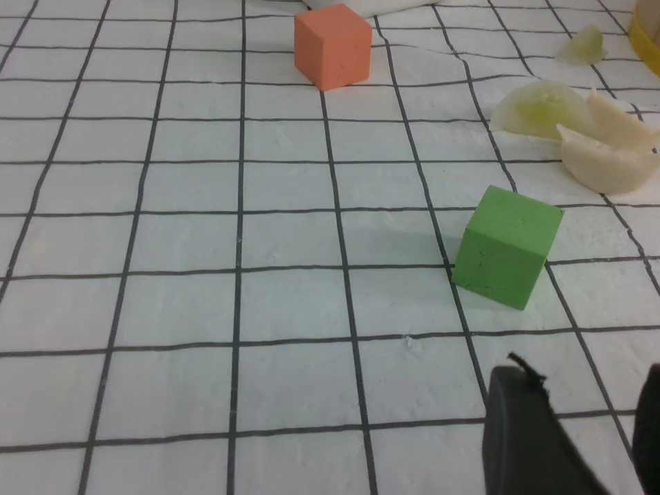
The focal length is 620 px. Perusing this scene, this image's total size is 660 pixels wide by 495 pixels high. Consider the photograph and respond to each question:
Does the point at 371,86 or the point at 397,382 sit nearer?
the point at 397,382

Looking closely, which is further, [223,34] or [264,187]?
[223,34]

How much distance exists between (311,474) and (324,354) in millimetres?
51

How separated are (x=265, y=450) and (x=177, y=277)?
3.67 inches

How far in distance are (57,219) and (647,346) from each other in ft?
0.894

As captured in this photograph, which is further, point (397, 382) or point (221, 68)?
point (221, 68)

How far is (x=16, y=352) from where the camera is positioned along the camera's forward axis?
9.64 inches

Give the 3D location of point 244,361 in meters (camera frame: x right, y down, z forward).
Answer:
(-0.034, 0.045, 0.246)

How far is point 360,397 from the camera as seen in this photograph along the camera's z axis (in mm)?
238

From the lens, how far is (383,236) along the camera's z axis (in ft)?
0.992

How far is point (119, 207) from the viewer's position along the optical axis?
307mm

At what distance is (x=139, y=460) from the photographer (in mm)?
216

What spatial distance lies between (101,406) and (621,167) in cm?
27.5

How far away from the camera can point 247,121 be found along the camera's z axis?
1.203 ft

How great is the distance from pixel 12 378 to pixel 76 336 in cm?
2.7

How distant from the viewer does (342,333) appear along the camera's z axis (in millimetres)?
259

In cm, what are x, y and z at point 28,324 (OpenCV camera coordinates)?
(-12.2, 3.1, 25.5)

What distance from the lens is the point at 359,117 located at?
0.375m

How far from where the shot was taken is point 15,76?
15.24 inches

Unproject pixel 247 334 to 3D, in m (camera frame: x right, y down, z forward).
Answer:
(-0.034, 0.036, 0.256)

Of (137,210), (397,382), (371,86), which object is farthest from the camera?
(371,86)

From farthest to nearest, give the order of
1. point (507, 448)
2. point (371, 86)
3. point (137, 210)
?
point (371, 86)
point (137, 210)
point (507, 448)

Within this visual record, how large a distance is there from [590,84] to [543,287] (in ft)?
0.657
